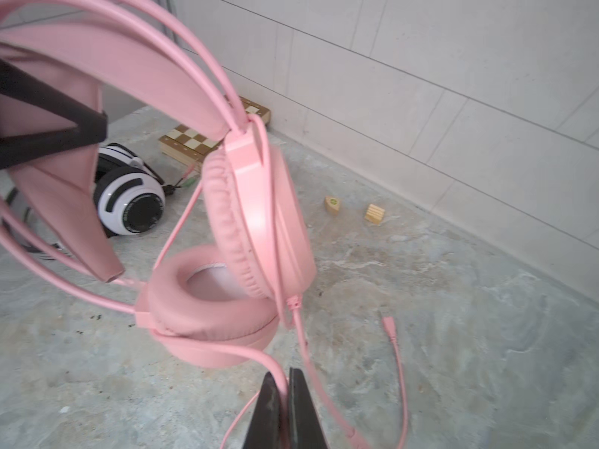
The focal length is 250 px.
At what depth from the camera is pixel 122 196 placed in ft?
1.138

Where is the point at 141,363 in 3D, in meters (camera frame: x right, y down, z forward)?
(-0.205, 0.169, 0.304)

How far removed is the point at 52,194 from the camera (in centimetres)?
15.6

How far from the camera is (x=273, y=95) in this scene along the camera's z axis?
0.615m

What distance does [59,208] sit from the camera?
0.159m

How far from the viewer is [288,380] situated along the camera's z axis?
0.086 metres

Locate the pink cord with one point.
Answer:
(397,361)

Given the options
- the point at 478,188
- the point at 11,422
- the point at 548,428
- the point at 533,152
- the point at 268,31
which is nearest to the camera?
the point at 11,422

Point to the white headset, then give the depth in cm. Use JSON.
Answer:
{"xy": [127, 202], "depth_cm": 34.8}

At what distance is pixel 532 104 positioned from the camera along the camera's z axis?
395mm

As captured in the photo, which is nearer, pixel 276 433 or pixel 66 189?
pixel 276 433

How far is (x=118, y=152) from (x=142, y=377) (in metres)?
0.309

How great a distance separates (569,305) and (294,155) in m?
0.573

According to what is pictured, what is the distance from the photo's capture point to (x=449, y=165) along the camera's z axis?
19.68 inches

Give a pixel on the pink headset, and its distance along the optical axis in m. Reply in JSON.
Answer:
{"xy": [248, 233], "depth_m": 0.126}

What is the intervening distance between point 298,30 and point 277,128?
0.672ft

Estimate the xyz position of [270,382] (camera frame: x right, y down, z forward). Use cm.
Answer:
(-1.0, 5.0, 8.2)

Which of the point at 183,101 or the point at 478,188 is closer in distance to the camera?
the point at 183,101

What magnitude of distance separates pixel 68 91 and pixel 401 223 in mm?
508

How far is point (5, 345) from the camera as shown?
0.290 meters
